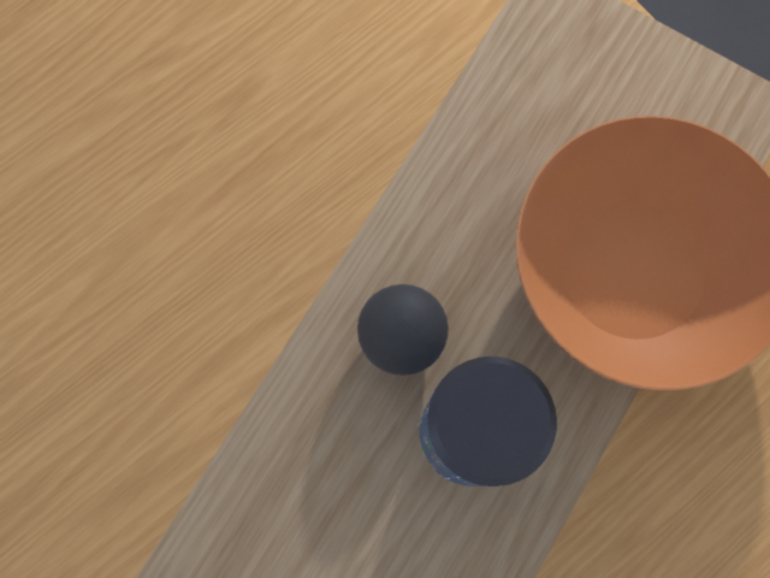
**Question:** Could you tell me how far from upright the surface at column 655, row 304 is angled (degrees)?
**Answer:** 90°

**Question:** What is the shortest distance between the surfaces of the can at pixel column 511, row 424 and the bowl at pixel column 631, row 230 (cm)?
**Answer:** 3.5cm

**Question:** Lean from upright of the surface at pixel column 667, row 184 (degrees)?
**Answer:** 49°

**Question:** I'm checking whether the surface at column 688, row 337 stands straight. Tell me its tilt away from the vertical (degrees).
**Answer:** 52°

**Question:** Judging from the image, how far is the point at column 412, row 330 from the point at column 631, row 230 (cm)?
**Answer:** 17.5cm

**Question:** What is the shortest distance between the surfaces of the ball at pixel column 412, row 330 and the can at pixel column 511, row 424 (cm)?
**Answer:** 1.5cm

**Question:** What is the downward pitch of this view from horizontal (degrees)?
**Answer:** 78°

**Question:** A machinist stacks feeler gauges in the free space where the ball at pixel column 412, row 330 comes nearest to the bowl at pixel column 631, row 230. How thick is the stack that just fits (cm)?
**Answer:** 5.0cm

